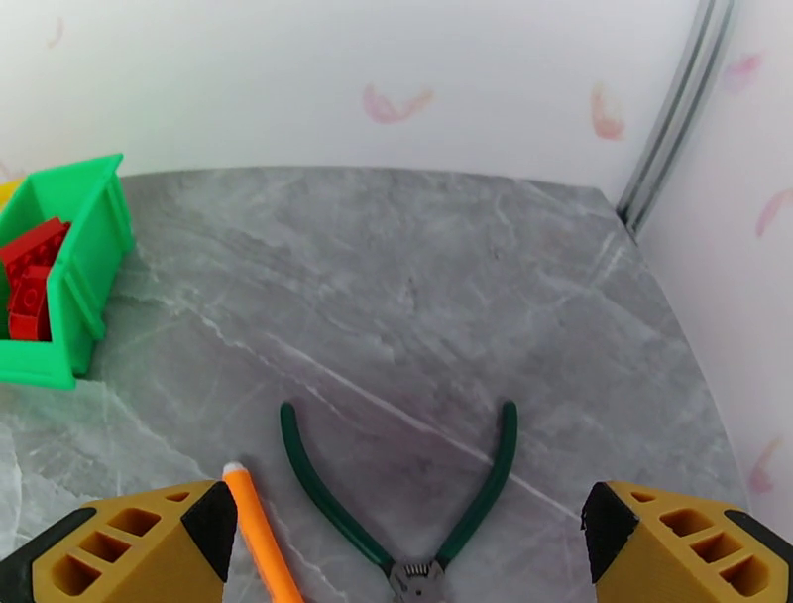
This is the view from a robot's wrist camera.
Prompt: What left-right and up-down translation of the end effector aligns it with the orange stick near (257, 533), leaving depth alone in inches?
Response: left 3.0 inches; down 3.8 inches

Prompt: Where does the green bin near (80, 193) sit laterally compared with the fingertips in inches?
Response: left 11.0 inches

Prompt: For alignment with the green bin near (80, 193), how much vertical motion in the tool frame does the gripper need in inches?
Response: up 1.9 inches

